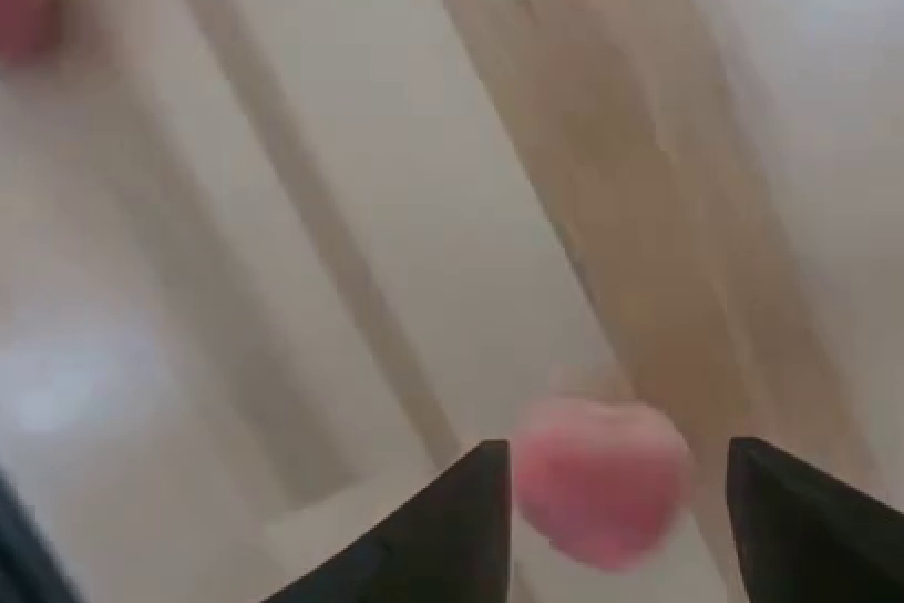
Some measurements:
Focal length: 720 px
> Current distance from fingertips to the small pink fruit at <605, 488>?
around 9 millimeters
